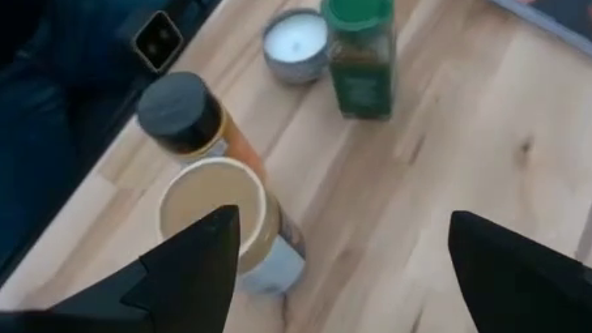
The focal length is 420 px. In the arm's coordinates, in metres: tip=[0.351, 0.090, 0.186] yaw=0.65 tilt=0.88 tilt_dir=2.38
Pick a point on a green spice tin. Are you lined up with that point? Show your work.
Green spice tin: pixel (356, 5)
Spot straight below the gripper: (379, 324)
Offset right in the image: about 0.003 m
Offset up in the image: about 0.163 m
Image right, in the arm's axes = (cos(yaw), sin(yaw)) = (cos(0.65), sin(0.65)) = (0.796, 0.605)
Image up, in the arm's axes = (-sin(yaw), cos(yaw)) = (-0.605, 0.796)
Move = offset right * image right + offset up * image up = 0.003 * (0.796, 0.605) + 0.163 * (-0.605, 0.796) = (-0.096, 0.132) m
Goal = tip + move = (0.351, 0.090) + (-0.096, 0.132) = (0.255, 0.222) m
Distance to move = sqrt((-0.096)^2 + 0.132^2) = 0.163 m
Lined up (within 0.02 m)? 0.163 >= 0.02, so no
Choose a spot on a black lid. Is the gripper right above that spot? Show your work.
Black lid: pixel (179, 110)
Spot straight below the gripper: (379, 324)
Offset right in the image: about -0.099 m
Offset up in the image: about 0.101 m
Image right, in the arm's axes = (cos(yaw), sin(yaw)) = (cos(0.65), sin(0.65)) = (0.796, 0.605)
Image up, in the arm's axes = (-sin(yaw), cos(yaw)) = (-0.605, 0.796)
Move = offset right * image right + offset up * image up = -0.099 * (0.796, 0.605) + 0.101 * (-0.605, 0.796) = (-0.140, 0.021) m
Goal = tip + move = (0.351, 0.090) + (-0.140, 0.021) = (0.211, 0.111) m
Distance to move = sqrt((-0.140)^2 + 0.021^2) = 0.142 m
Lined up (within 0.02 m)? 0.142 >= 0.02, so no
